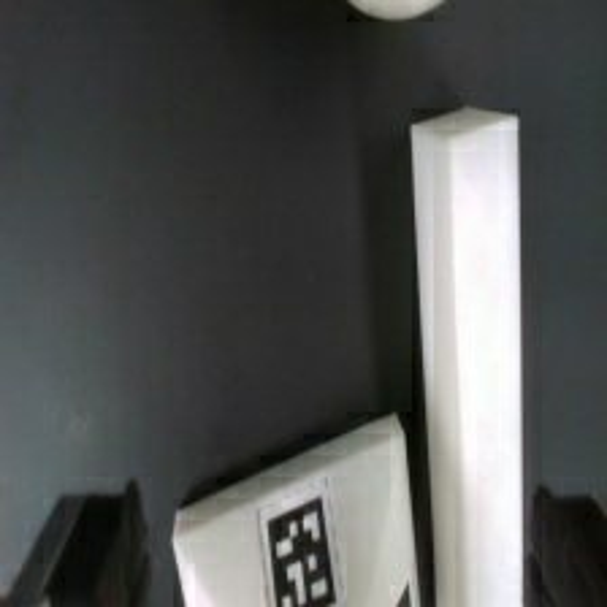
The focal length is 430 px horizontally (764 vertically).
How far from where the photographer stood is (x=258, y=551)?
0.486ft

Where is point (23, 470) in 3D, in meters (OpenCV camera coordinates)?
(-0.100, 0.034, 0.150)

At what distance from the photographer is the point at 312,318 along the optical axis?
0.508 feet

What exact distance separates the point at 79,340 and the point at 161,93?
0.180 ft

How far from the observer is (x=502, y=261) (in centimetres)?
12.6

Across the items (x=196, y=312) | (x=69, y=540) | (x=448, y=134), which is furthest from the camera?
(x=196, y=312)

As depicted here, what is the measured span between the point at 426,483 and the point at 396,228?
57mm

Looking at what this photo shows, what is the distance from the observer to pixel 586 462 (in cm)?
18.1

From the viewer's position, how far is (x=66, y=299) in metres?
0.14

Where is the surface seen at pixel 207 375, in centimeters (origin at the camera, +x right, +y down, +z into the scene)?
(-3.6, 1.5, 15.3)

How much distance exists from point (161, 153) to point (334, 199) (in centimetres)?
5.8

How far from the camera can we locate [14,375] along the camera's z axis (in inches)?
5.69

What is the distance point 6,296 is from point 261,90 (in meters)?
0.09

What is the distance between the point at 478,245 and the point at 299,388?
0.224ft

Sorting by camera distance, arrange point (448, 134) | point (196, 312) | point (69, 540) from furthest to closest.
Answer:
point (196, 312) → point (448, 134) → point (69, 540)

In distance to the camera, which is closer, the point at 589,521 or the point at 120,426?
the point at 589,521

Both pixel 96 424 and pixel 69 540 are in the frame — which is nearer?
pixel 69 540

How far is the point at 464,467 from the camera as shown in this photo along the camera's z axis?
0.452 ft

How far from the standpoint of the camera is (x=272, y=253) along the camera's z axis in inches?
5.87

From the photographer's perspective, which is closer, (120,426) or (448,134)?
(448,134)

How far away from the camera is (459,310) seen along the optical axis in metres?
0.13

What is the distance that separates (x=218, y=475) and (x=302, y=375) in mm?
38

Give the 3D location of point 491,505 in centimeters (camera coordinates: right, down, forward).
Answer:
(6.0, 3.8, 14.0)
